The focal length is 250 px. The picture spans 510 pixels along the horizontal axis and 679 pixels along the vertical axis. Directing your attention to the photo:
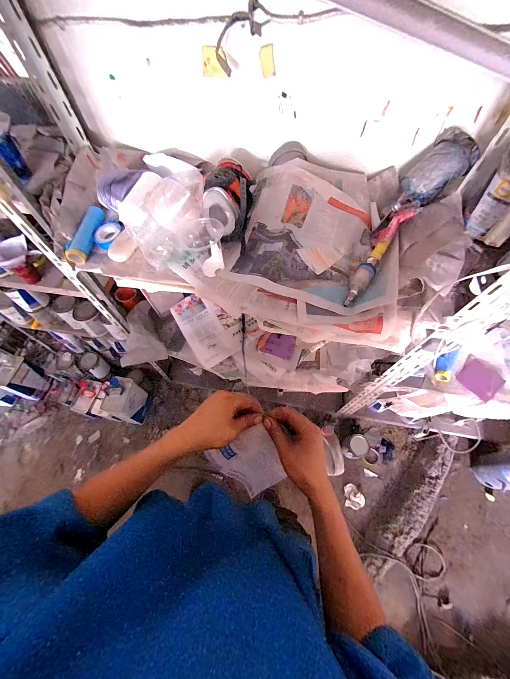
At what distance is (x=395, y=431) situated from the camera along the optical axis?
1.48m

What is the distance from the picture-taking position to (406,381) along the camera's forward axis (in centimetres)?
88.1

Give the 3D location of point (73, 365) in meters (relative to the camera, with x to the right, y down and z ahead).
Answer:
(-1.075, 0.152, 1.501)

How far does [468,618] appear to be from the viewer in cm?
103.7

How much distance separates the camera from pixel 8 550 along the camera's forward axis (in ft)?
0.83

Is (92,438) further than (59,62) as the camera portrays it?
Yes

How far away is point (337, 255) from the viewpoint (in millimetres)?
570

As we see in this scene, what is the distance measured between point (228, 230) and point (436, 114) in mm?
534

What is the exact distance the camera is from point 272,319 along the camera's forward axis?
54.2cm

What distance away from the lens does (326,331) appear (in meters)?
0.67

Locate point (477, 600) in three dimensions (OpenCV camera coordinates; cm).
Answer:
(93.6, 110.3, 106.9)

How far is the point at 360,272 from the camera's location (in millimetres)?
546

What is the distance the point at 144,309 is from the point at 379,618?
1081mm

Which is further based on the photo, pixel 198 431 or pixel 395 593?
pixel 395 593

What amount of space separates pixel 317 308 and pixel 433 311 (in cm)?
23.0

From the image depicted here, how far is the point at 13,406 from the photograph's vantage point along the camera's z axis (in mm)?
1566

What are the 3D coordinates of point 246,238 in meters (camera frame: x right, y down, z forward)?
(-0.020, -0.245, 0.616)

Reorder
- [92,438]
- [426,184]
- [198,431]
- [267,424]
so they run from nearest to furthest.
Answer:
1. [198,431]
2. [267,424]
3. [426,184]
4. [92,438]

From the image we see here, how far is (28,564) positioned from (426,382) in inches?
43.54

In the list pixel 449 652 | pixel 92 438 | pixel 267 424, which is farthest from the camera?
pixel 92 438

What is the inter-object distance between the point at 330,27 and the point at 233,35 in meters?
0.19

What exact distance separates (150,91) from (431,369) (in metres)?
1.21
